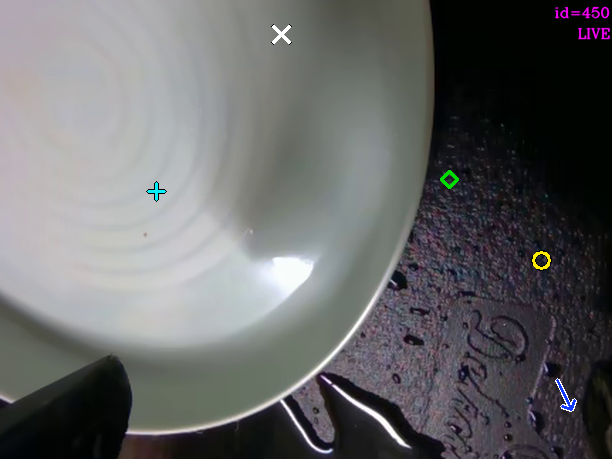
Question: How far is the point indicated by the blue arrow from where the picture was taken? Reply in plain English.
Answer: It's about 0.116 meters away.

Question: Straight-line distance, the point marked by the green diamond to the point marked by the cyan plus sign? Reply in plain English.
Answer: It comes to 0.079 meters.

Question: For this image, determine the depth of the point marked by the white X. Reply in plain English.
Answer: I'd say 0.106 meters.

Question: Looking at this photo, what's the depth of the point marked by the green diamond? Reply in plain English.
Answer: Around 0.107 meters.

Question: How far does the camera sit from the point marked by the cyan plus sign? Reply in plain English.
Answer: Roughly 0.132 meters.

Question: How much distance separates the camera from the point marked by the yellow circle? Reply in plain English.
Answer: Maybe 0.106 meters.

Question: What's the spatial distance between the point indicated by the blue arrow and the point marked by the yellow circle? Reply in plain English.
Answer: I'd say 0.044 meters.

